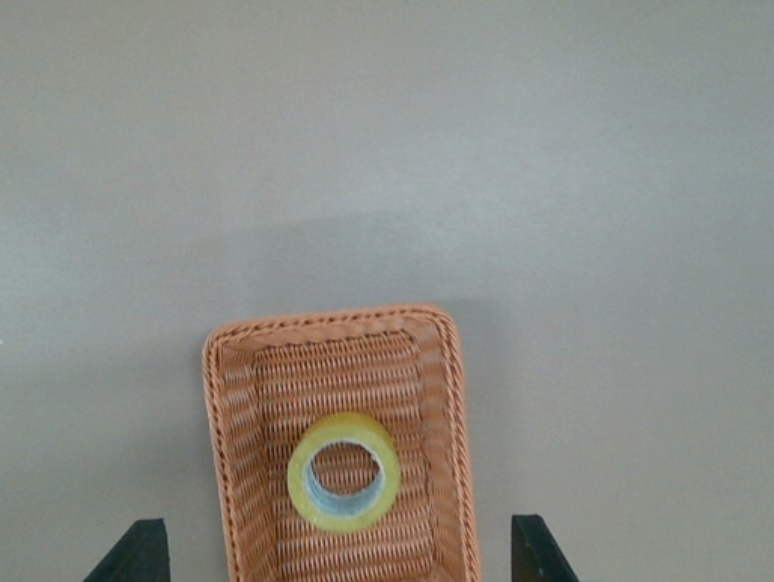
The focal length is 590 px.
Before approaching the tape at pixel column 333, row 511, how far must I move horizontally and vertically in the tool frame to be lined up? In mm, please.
The sideways and vertical offset from the gripper's axis to the tape at pixel column 333, row 511 is 31 millimeters to the left and 186 millimeters down.
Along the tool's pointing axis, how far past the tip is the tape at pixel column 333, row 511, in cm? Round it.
Approximately 40 centimeters.
